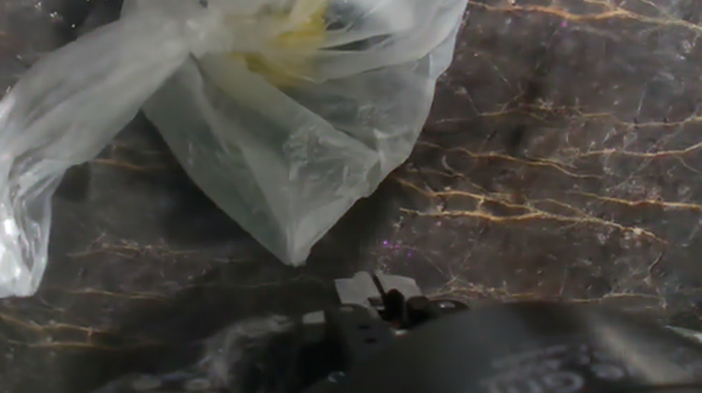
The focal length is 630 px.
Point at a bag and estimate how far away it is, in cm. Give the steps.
Position in the image: (275, 48)
Opposite edges: (1, 102), (438, 74)
Size in the image = √((438 − 1)² + (102 − 74)²) = 438 px
Physical size ≈ 22.7 cm
Distance = focal length × physical size / size in the image = 630 × 22.7 / 438 = 32.7 cm
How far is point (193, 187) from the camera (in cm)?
42.5
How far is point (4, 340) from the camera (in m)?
0.458
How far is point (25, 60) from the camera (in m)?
0.383
